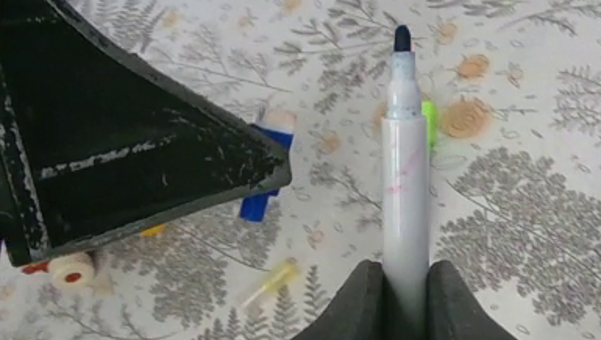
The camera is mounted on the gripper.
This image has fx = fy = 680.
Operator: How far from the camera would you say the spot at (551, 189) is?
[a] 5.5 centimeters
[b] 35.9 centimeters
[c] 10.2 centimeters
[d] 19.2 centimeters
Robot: b
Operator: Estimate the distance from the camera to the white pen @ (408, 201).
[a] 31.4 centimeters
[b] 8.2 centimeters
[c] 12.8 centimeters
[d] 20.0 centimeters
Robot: c
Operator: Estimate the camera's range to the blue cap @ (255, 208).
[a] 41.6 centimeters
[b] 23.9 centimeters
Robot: b
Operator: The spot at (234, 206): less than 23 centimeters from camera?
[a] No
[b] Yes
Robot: a
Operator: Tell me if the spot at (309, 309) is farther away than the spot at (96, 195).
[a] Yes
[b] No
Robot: a
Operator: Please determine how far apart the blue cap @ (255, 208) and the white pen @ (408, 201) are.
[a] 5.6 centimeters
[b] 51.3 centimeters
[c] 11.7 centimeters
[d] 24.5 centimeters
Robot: c
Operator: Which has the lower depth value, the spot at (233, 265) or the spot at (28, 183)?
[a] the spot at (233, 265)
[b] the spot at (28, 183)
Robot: b
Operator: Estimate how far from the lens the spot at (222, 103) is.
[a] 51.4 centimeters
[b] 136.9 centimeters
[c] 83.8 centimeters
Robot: a
